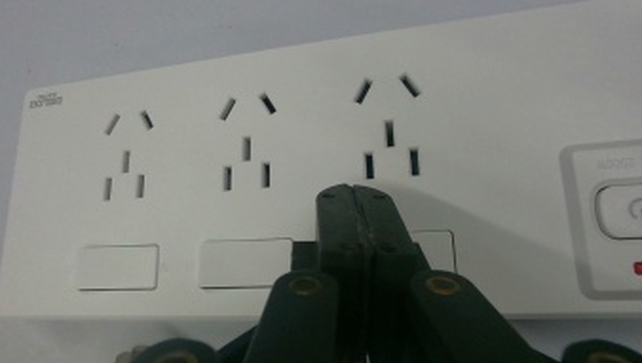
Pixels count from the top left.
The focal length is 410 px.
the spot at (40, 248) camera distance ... 14 cm
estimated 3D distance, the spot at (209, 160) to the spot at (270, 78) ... 3 cm
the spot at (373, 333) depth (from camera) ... 8 cm
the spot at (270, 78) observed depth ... 13 cm
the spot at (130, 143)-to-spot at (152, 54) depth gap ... 4 cm
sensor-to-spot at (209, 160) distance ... 13 cm
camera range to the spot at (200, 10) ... 18 cm
